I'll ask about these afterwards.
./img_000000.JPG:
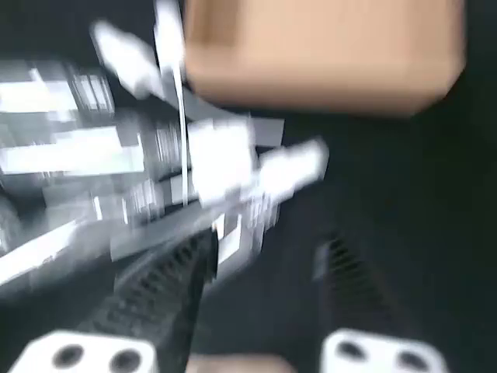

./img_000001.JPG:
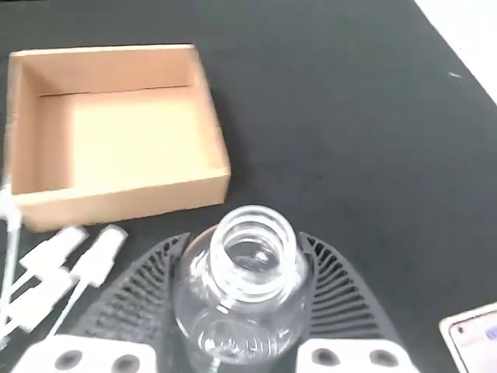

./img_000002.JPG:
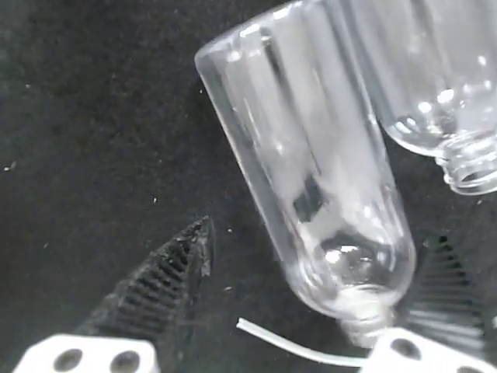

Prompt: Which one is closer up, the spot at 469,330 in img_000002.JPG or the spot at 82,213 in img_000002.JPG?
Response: The spot at 469,330 in img_000002.JPG.

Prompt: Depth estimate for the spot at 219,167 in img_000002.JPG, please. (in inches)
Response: Around 5.2 inches.

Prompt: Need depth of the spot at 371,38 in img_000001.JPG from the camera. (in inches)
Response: Around 16.4 inches.

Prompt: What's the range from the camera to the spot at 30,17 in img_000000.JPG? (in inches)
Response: Around 9.6 inches.

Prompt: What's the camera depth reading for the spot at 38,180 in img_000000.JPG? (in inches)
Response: Around 9.7 inches.

